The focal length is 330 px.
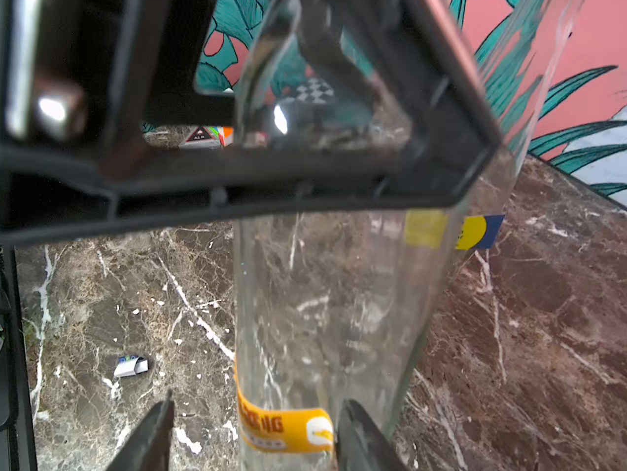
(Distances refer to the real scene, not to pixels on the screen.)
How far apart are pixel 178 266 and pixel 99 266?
0.111m

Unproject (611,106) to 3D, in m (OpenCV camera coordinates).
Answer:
(0.357, -0.149, 0.479)

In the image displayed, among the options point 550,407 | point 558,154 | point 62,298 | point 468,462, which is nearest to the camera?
point 468,462

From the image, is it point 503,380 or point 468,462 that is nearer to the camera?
point 468,462

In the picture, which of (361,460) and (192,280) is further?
(192,280)

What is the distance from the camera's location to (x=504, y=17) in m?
0.514

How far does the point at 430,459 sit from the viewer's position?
31.8 centimetres

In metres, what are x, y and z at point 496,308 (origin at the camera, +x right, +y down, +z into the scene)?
(0.190, 0.072, 0.401)

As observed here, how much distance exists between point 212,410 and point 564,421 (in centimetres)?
31.9

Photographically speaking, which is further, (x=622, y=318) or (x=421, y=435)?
(x=622, y=318)

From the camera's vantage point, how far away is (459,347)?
37.5 centimetres

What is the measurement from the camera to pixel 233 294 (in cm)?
39.2

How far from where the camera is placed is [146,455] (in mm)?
66

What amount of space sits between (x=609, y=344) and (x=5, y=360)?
634 mm

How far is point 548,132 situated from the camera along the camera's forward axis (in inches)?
21.45

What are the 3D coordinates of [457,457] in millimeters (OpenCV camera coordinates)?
(120, 179, 321)

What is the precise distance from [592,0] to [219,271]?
52.8 cm

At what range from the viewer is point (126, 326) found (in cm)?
36.1

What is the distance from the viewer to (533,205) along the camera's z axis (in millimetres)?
485

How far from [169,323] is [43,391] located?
0.481ft

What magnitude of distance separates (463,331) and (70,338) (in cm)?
43.9

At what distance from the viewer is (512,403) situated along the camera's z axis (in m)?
0.349

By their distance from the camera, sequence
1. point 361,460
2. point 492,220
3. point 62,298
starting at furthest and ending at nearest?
1. point 62,298
2. point 492,220
3. point 361,460
